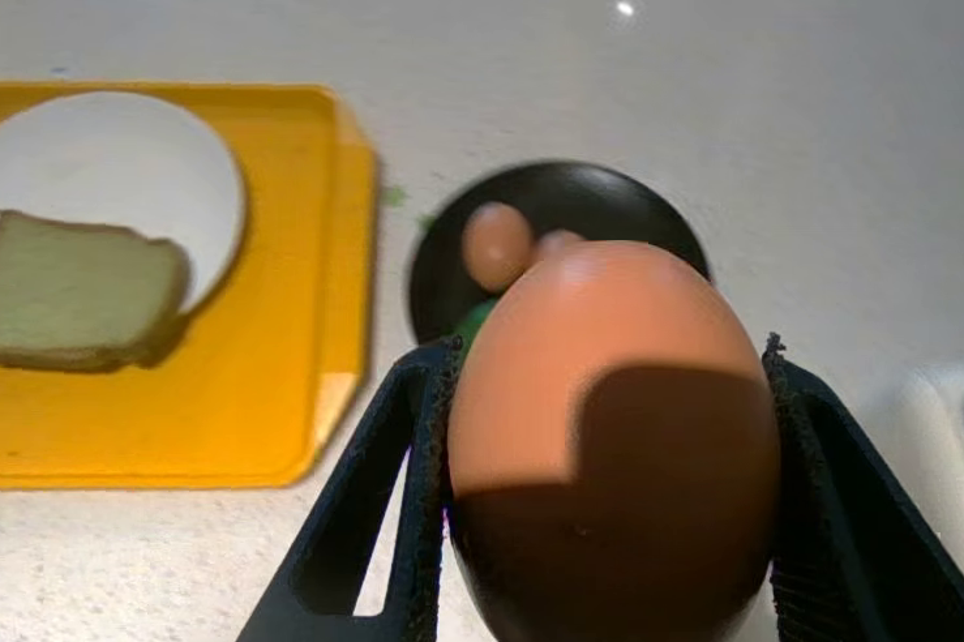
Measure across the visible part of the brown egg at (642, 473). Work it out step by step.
Real size ~ 3.7 cm
Endpoints: (450, 473), (778, 473)
Size in pixels = 778 - 450 = 328 px
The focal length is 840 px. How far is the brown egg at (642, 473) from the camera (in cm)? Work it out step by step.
Distance = focal length * real size / size in pixels = 840 * 3.7 / 328 = 9.5 cm
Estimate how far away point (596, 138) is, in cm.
60.9
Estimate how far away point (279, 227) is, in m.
0.576
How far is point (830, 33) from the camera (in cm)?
65.0
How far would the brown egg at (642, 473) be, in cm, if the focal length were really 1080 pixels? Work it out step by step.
Distance = focal length * real size / size in pixels = 1080 * 3.7 / 328 = 12.2 cm
